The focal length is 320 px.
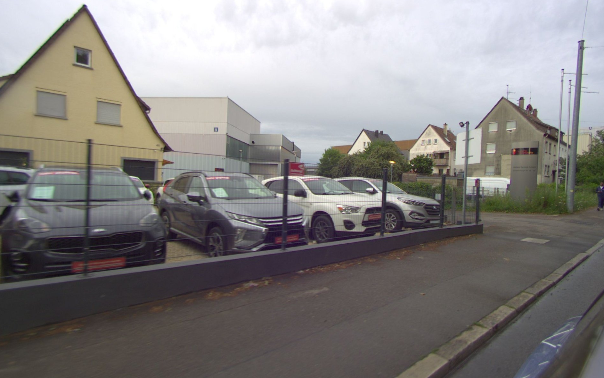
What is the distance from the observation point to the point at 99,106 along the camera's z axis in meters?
17.6

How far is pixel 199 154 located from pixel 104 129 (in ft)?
82.7

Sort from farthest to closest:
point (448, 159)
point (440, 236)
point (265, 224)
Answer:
point (448, 159) → point (440, 236) → point (265, 224)

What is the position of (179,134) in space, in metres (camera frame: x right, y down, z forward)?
(-16.76, -7.13, 43.11)

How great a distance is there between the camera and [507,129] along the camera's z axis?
41702mm

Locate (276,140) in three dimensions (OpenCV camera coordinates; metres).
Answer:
(-4.30, -7.75, 52.45)

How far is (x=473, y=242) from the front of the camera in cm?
754

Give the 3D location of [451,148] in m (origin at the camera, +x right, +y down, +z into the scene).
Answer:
(26.84, -7.07, 57.55)

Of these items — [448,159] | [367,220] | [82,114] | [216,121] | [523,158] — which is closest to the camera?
[367,220]

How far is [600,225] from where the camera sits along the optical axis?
12353mm

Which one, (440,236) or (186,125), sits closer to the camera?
(440,236)

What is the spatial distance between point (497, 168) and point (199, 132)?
40.1 m

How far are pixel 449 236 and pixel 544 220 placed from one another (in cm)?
848

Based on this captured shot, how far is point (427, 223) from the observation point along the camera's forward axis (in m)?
8.73

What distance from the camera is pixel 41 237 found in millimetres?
3096

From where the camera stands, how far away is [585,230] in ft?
35.8

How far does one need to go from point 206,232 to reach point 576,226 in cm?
1336

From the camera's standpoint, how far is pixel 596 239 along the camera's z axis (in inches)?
365

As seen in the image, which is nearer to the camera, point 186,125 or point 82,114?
point 82,114

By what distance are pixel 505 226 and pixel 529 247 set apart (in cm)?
410

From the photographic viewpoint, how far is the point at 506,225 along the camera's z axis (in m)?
11.6

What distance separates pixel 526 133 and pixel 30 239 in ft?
159

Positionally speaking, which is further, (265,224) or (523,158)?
(523,158)
